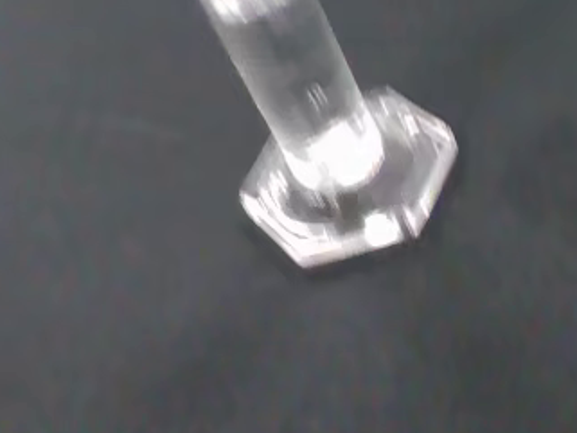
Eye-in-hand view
Can you tell how much farther the camera is from pixel column 412, row 17 than from pixel column 572, row 221, in cm? A rough figure will do. Tell me briefly. -> Pixel column 412, row 17 is 7 cm farther back.
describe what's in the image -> A clear, shiny cylindrical piece with a wider flat-sided base is seen slightly blurred against a plain dark grey background.
What is the distance between the cylinder at column 277, row 38 and pixel column 380, row 87, measured point to point, in cm? A rough figure will do. Tell me briefly. -> approx 8 cm
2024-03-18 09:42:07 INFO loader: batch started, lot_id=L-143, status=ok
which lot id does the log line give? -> The lot id is L-143.
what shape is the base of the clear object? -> The base is a hexagon.
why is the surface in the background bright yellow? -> It isn't, it's dark grey.
How far from the camera would you say the cylinder at column 277, row 38 is, in cm? A rough figure will do. Tell me briefly. -> Depth: 26 cm.
